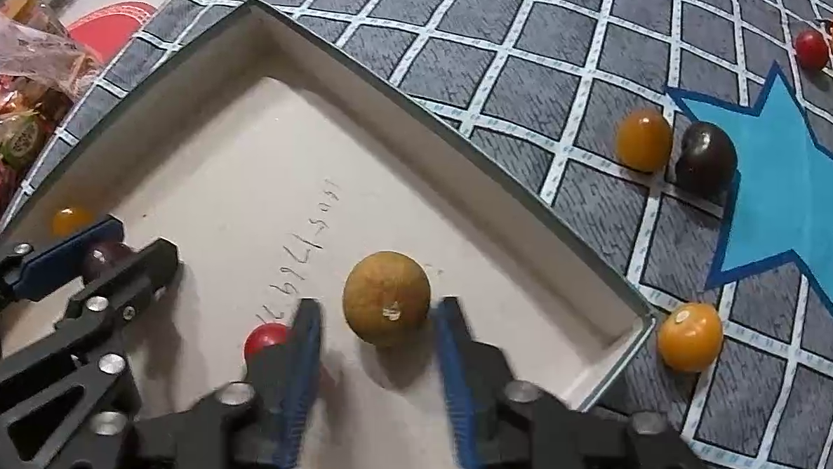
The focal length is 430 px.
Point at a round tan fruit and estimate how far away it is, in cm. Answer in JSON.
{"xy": [387, 298], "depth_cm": 11.1}
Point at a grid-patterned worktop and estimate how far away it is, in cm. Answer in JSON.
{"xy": [528, 5], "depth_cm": 18.8}
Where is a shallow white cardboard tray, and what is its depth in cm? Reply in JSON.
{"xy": [612, 286], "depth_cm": 9.6}
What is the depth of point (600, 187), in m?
0.14
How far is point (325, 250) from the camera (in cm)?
15.0
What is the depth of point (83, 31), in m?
0.71
